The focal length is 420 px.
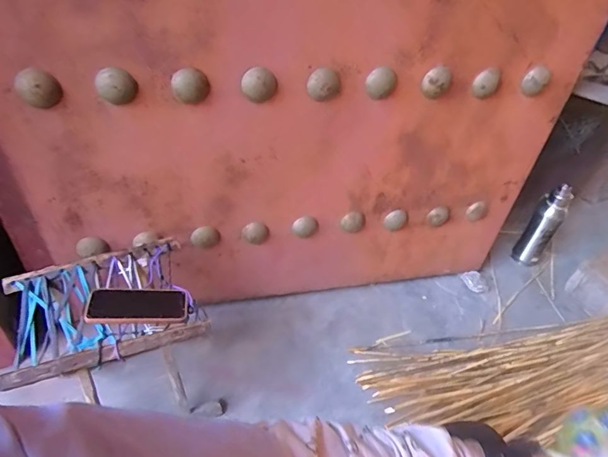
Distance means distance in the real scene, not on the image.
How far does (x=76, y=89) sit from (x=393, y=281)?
93.9cm

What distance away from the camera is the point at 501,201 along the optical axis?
3.641 ft

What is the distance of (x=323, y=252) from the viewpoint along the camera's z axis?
1.08 m

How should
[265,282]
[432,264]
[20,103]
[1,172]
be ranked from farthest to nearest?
1. [432,264]
2. [265,282]
3. [1,172]
4. [20,103]

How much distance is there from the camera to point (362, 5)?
69.8cm

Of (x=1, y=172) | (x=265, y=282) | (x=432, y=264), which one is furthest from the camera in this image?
(x=432, y=264)

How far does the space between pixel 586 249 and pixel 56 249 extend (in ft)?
5.17

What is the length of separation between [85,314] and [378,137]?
65.0cm

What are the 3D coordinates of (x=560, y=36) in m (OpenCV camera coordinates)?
(0.497, -0.372, 0.818)

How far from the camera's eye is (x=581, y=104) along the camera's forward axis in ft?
3.51

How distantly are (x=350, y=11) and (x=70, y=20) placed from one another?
1.419 feet

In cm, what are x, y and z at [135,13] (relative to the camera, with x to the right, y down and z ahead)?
(-26.1, -33.3, 65.4)

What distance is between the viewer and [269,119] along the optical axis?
79.9cm

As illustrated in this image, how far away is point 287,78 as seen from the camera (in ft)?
2.48

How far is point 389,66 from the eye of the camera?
2.560 feet

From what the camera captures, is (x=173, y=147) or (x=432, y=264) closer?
(x=173, y=147)

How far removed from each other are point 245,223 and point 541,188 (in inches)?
35.91

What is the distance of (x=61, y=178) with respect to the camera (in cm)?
80.0

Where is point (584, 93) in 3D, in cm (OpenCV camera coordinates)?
(65.5, -31.5, 98.6)

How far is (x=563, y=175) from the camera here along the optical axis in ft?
4.12

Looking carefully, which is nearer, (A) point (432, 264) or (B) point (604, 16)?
(B) point (604, 16)

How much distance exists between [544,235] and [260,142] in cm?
94.9

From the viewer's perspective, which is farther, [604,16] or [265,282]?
[265,282]
